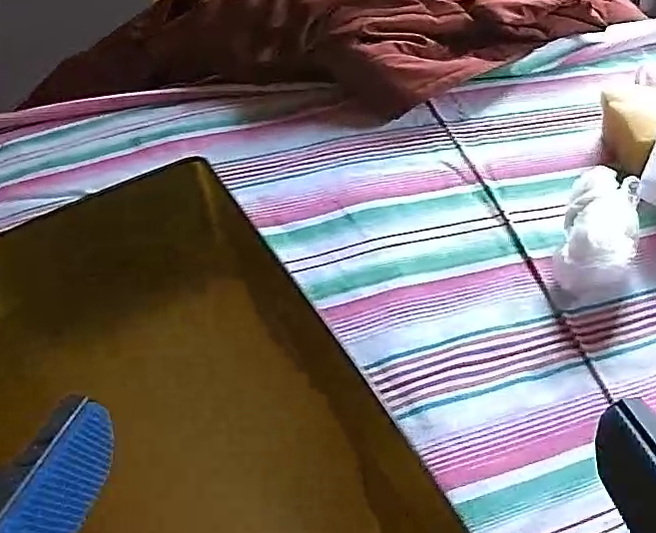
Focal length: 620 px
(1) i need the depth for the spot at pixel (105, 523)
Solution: Maybe 23.3 centimetres.
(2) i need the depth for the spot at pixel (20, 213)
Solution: Maybe 39.1 centimetres.
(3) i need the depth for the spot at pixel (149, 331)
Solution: Maybe 30.5 centimetres.
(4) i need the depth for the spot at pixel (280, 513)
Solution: Maybe 23.2 centimetres.
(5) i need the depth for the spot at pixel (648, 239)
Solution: Maybe 31.9 centimetres.
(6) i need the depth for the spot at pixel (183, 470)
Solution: Maybe 25.0 centimetres.
